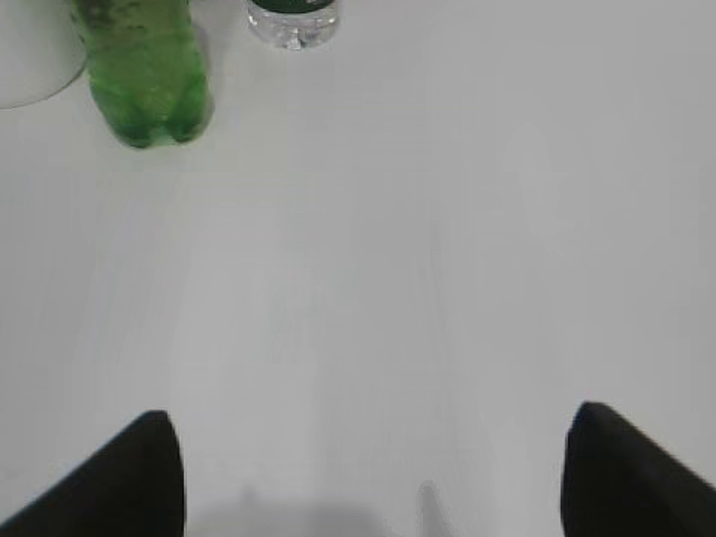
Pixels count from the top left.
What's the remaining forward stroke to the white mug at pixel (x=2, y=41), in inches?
11.8 in
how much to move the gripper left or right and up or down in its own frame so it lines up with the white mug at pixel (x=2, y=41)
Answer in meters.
left: 0.183 m and up: 0.044 m
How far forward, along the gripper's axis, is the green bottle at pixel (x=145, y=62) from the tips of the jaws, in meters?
0.269 m
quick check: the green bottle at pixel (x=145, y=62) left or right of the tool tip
left
